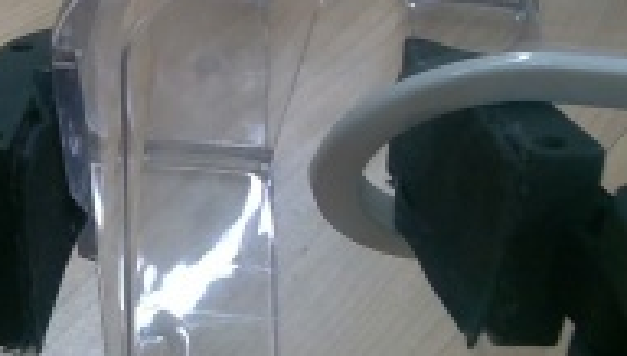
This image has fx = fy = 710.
does the spot at pixel <471, 83> sit further than 0.04 meters away from the lens
Format: JSON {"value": true}
what is distance of the spot at pixel <50, 132> to the camera
Report lengths in m. Format: JSON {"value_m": 0.084}
Could you estimate how far the spot at pixel <595, 324> is from the camera? Report lengths in m. Format: JSON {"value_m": 0.085}
